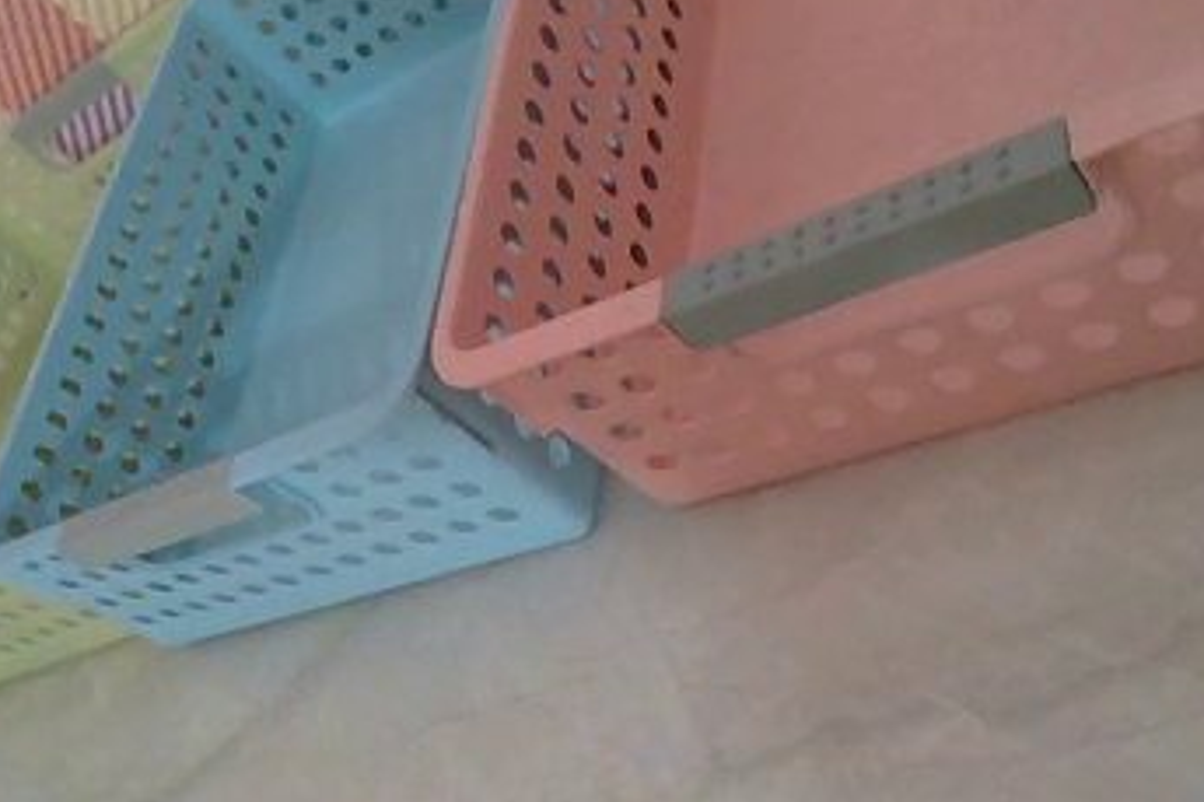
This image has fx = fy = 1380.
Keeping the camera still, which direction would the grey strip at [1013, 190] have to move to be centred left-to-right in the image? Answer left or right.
left
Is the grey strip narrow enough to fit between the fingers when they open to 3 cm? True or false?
true
